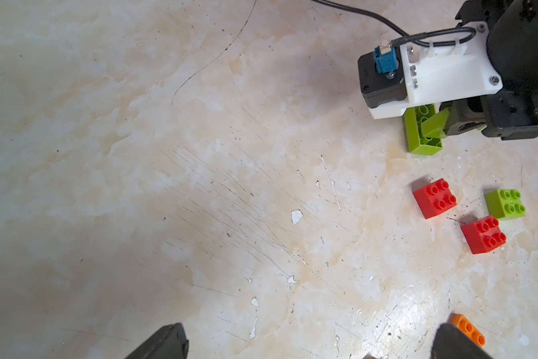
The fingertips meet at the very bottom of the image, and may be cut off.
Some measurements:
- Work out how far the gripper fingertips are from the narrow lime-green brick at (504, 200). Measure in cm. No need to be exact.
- 32 cm
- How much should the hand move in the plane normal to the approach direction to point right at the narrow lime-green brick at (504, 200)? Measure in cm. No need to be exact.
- right 23 cm, then down 7 cm
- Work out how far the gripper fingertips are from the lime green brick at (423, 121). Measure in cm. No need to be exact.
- 28 cm
